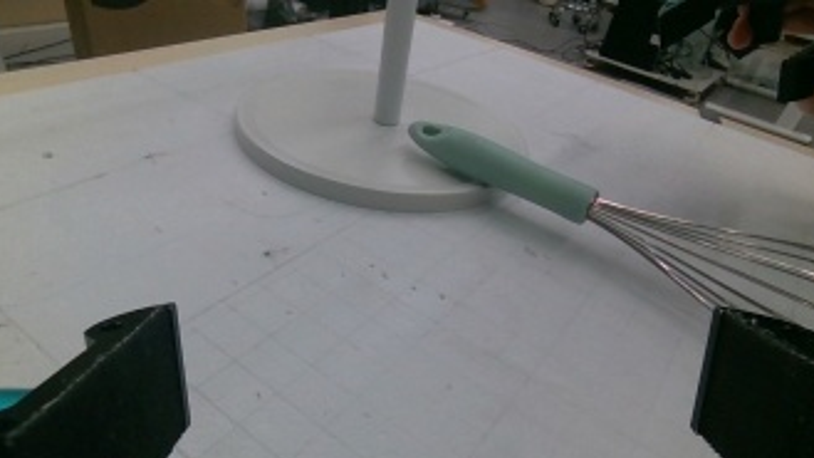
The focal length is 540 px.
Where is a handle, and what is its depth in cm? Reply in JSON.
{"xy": [478, 157], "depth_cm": 32.5}
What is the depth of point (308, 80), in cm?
43.1
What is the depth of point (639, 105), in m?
0.585
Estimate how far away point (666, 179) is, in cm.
43.0
